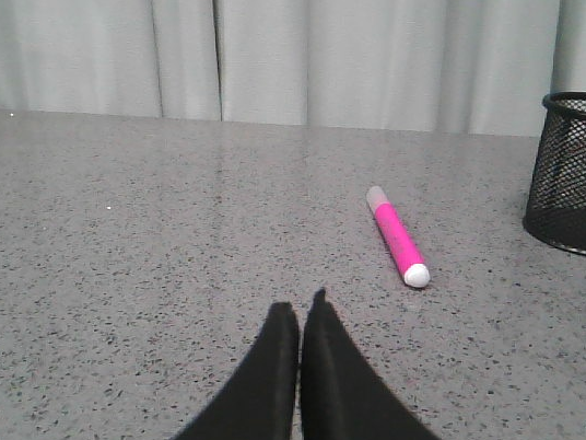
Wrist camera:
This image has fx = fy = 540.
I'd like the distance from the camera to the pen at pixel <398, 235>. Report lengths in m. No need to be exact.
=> 0.35 m
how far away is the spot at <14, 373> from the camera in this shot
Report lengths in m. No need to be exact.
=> 0.24 m
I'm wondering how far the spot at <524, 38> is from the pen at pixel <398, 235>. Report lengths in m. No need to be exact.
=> 0.39 m
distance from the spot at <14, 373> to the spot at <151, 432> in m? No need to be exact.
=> 0.07 m
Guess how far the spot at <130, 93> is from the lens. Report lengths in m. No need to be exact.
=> 0.64 m
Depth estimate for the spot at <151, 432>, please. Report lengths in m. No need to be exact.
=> 0.22 m
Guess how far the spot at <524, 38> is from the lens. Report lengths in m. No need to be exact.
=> 0.61 m
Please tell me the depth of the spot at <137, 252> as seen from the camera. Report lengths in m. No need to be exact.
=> 0.35 m
